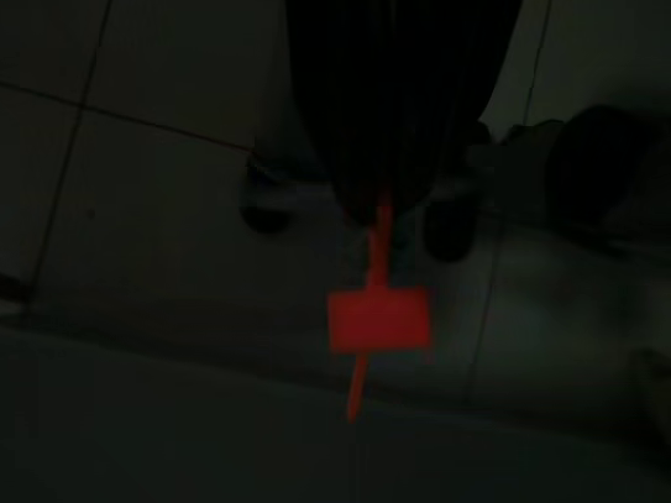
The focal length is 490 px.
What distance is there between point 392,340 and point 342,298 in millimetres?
15

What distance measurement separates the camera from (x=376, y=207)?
95mm

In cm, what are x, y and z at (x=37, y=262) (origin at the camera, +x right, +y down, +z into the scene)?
(-37.3, 1.4, 60.9)

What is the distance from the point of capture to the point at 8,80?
61.5 cm

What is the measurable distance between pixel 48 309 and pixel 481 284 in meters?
0.562

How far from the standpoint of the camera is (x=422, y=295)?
11.6 cm

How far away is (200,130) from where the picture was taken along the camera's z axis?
637mm

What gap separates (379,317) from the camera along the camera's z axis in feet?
0.381

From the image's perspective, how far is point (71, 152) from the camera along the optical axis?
0.619 meters

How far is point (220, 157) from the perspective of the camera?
0.635 meters

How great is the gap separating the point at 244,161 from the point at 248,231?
91 mm

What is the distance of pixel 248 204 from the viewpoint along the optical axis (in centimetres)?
63.1

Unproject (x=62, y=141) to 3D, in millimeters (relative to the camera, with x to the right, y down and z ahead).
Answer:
(-344, -138, 620)

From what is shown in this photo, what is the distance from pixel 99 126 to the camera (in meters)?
0.624

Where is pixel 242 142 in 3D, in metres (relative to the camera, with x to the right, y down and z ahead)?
(-0.120, -0.140, 0.640)

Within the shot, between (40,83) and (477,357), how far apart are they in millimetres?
671

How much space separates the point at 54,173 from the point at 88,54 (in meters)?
0.156

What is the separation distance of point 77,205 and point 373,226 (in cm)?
61.6
